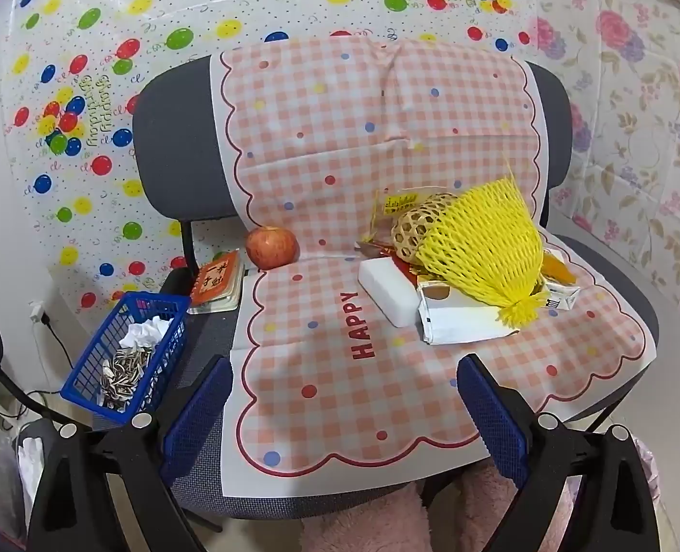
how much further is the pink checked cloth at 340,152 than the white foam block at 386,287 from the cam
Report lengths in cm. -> 8 cm
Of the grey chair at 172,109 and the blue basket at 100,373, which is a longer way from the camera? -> The grey chair
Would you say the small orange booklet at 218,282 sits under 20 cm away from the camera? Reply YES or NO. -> NO
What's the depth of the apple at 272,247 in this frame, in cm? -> 44 cm
